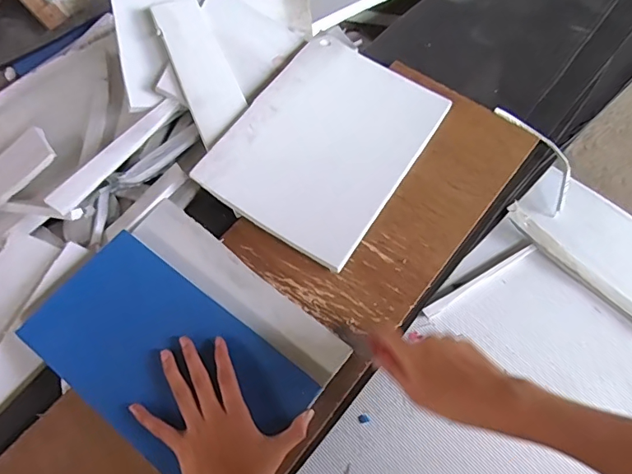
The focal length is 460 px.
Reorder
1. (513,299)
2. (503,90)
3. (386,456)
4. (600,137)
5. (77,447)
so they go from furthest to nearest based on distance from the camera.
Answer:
1. (600,137)
2. (503,90)
3. (513,299)
4. (386,456)
5. (77,447)

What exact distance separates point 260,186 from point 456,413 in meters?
0.32

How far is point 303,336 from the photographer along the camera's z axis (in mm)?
477

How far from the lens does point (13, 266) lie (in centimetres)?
51.9

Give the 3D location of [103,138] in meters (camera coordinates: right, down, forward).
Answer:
(-0.276, -0.127, 0.592)

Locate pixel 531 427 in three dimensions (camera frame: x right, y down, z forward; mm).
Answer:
(152, 135, 324)

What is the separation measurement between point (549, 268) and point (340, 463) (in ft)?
1.16

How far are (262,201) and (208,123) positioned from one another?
0.400 feet

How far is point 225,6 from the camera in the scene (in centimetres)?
60.8

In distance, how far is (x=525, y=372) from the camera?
548mm

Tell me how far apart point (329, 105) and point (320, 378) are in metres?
0.34

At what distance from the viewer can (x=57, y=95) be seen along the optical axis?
66.4 centimetres

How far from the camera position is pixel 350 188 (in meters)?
0.56

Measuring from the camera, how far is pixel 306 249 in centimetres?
52.0

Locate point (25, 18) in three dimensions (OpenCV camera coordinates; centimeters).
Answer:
(-48.6, -36.6, 76.6)

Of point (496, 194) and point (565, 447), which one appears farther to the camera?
point (496, 194)

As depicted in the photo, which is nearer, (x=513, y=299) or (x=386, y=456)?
(x=386, y=456)

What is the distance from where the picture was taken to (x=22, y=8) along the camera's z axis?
766 mm

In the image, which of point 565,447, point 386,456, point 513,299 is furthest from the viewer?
point 513,299

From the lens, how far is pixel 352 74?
0.60 meters

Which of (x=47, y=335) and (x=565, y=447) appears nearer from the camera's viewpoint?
(x=565, y=447)

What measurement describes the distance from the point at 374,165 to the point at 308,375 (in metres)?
0.26

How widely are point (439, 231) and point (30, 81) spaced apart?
2.071 ft
